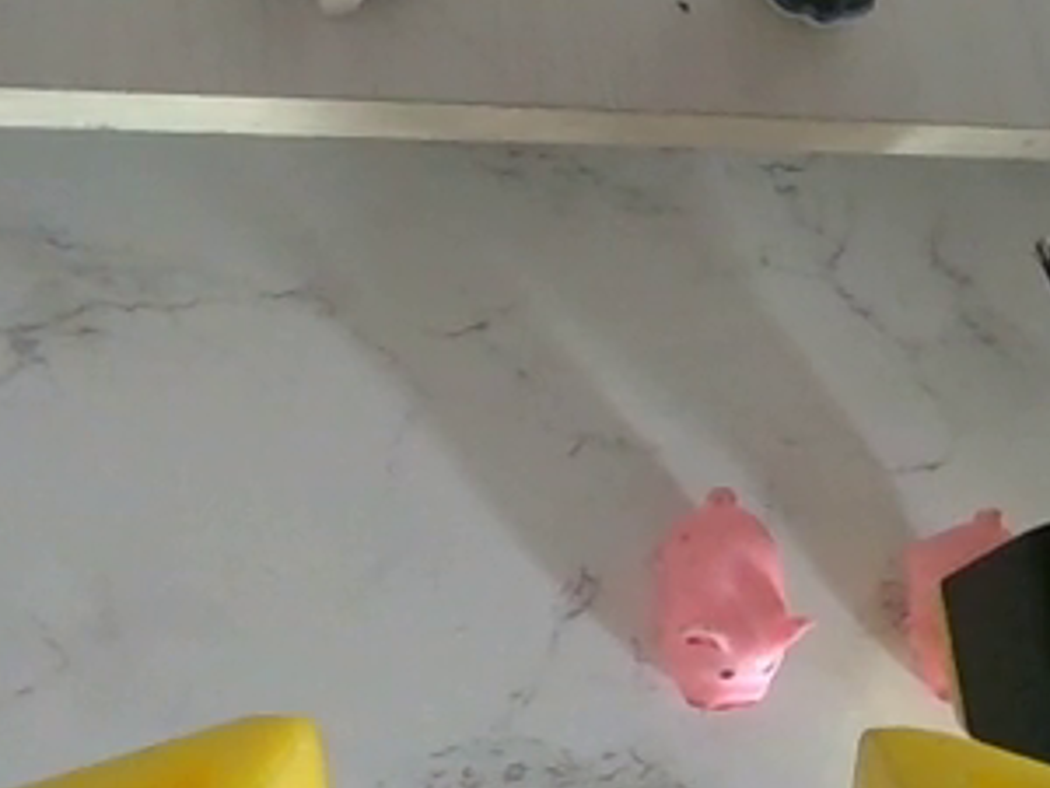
* **the small pink plastic pig @ (733, 628) grip opening:** 0.031 metres
* **the small pink plastic pig @ (733, 628) end-to-end length:** 0.045 metres
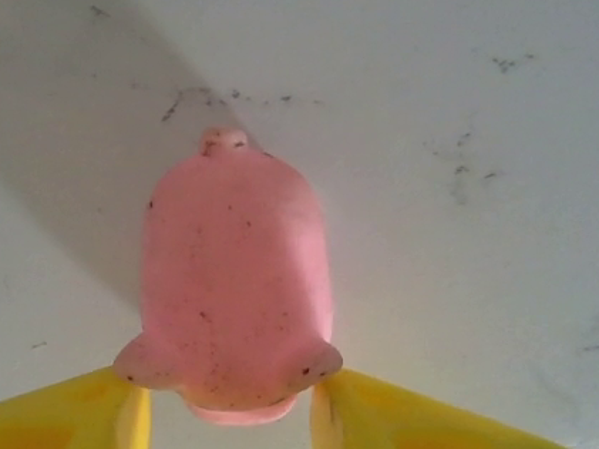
* **the pink pig grip opening:** 0.030 metres
* **the pink pig end-to-end length:** 0.044 metres
